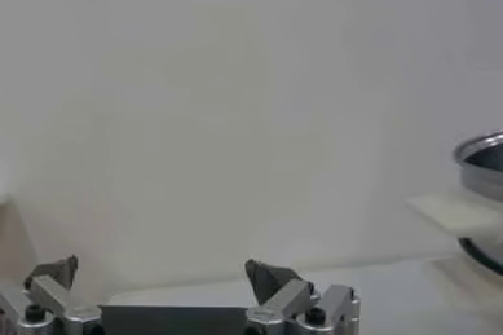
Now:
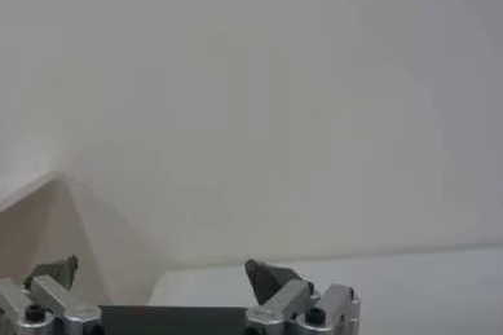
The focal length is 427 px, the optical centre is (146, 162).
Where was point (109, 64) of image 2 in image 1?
[59, 88]
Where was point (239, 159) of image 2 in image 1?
[185, 180]
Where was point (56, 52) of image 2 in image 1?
[7, 77]
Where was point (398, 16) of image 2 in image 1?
[323, 47]
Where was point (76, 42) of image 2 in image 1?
[27, 67]
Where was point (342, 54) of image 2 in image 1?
[275, 81]
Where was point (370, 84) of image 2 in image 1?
[302, 108]
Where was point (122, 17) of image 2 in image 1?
[71, 44]
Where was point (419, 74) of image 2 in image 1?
[344, 99]
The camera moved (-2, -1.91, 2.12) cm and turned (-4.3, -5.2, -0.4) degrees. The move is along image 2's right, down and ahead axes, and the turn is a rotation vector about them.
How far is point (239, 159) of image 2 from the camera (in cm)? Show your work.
In image 1: (185, 180)
Lens distortion: small
Corrected for the turn = (185, 180) rotated by (4.3, 5.2, 0.4) degrees = (224, 148)
Disparity in x = 224 - 239 = -15 px
Pixels from centre = 224 - 146 = 78 px
Depth = (focal length · move right - pixels from centre · move ahead) / disparity = (427 · (-2) - 78 · 2.12) / (-15) = (-854 - 165.36) / (-15) = -1019.36 / (-15) = 68.0 cm
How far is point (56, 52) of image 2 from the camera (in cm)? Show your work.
In image 1: (7, 77)
Lens distortion: small
Corrected for the turn = (7, 77) rotated by (4.3, 5.2, 0.4) degrees = (47, 45)
Disparity in x = 47 - 56 = -9 px, too small to triangulate
Estimated depth ≈ 73.0 cm
